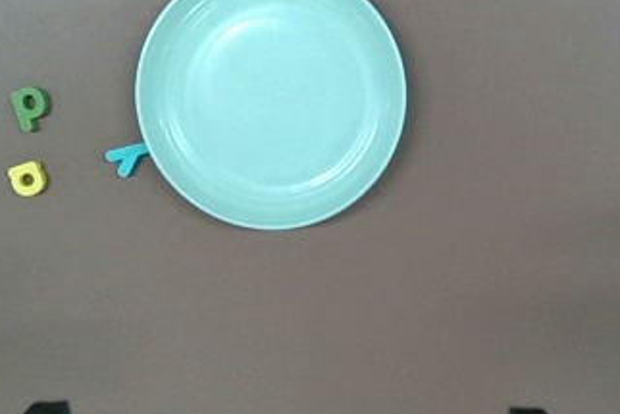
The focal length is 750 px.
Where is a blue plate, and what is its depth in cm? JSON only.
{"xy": [270, 74], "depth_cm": 56.2}
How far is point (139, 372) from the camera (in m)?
0.60
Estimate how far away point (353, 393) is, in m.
0.60
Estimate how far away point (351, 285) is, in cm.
58.8
